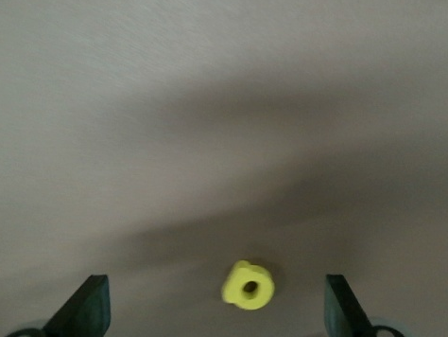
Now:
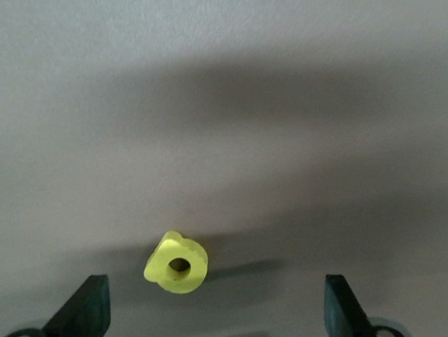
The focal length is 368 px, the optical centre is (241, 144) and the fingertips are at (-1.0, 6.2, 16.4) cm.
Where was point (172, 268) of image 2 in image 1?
[245, 290]
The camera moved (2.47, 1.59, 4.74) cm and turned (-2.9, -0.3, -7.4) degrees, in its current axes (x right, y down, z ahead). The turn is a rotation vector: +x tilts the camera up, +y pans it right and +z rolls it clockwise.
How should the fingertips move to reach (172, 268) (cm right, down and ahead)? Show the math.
Match in image 1: (245, 290)
Lens distortion: small
Without the rotation = (245, 290) rotated by (2.9, 0.3, 7.4) degrees = (230, 268)
Shift in x = 230 - 172 = 58 px
Pixels from centre = 230 - 241 = -11 px
Depth = (focal length * move right - pixels from centre * move ahead) / shift = (368 * 2.47 - (-11) * 4.74) / 58 = (908.96 - (-52.14)) / 58 = 961.1 / 58 = 16.6 cm
Right of the camera = (x - centre x) * depth / focal length = (172 - 241) * 16.6 / 368 = -3.1 cm
Down from the camera = (y - centre y) * depth / focal length = (268 - 144) * 16.6 / 368 = 5.6 cm
From the fingertips = (right, down, depth) - fingertips = (-3.1, 5.6, 16.6) - (-1.0, 6.2, 16.4) = (-2.1, -0.6, 0.2) cm
Between the fingers? maybe
